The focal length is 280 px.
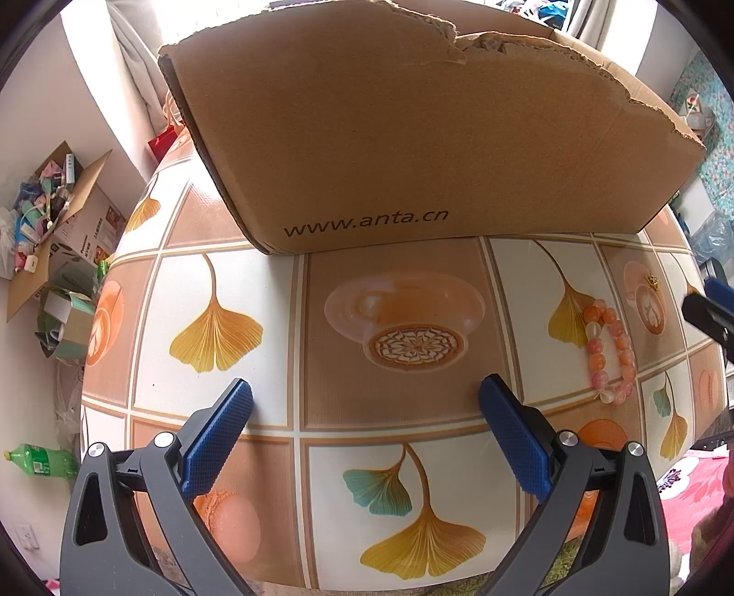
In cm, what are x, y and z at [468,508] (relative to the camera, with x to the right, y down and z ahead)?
(4.2, 8.1, 8.5)

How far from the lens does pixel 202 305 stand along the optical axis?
0.407ft

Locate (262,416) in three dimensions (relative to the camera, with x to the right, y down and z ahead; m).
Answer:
(-0.041, 0.046, 0.104)

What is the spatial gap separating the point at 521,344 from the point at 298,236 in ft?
0.361

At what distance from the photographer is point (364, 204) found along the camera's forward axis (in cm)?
10.4

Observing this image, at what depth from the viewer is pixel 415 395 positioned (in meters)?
0.106

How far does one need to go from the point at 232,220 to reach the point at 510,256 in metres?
0.153

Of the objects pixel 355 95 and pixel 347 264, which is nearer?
pixel 355 95

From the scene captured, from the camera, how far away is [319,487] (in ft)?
0.300

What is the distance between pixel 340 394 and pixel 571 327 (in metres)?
0.116

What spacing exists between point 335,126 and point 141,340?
14.1 centimetres

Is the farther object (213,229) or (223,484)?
(213,229)

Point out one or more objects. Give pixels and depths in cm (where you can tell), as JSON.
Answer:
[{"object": "torn cardboard box", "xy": [413, 138], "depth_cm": 7.6}, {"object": "bead bracelet", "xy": [610, 351]}, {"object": "table", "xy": [285, 321], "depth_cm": 12.0}]

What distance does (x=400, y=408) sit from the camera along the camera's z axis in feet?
0.342

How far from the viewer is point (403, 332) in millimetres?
117

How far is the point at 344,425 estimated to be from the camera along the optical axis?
10.2 centimetres

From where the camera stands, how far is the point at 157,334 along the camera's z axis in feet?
0.388
